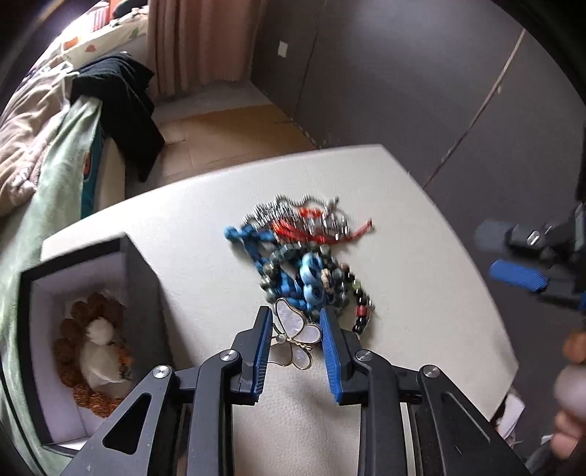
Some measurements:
- Could you estimate how far pixel (209, 130) is from the camera? A rough figure will do. Tell me briefly.
- About 91 centimetres.
- is pixel (271, 390) behind pixel (300, 243) depth-wise
- No.
- What is the depth value of pixel (231, 356)? A rough figure will do. Tell me briefly.
- That's 8 centimetres.
